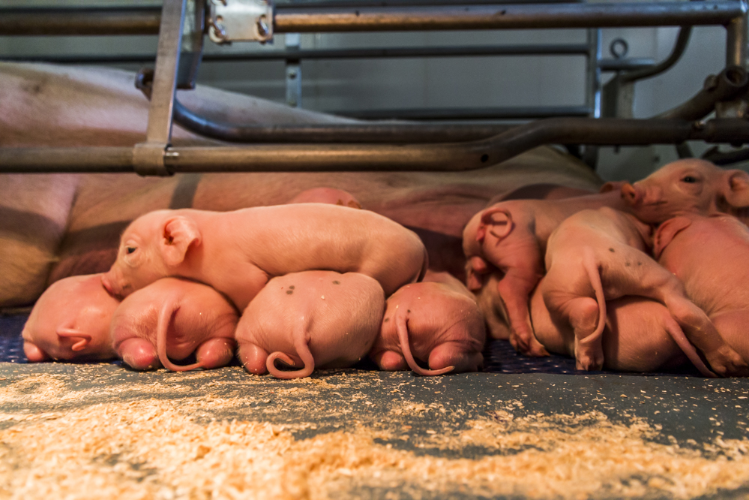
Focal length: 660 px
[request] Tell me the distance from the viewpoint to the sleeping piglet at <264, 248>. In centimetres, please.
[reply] 55.2
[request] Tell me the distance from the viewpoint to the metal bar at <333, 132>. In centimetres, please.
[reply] 81.7
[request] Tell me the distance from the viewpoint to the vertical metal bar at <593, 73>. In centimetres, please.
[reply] 118.1
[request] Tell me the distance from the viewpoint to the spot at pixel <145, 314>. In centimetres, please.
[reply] 53.9
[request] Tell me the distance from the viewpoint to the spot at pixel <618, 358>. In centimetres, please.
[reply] 54.1
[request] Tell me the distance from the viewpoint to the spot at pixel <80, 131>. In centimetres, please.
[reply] 80.8
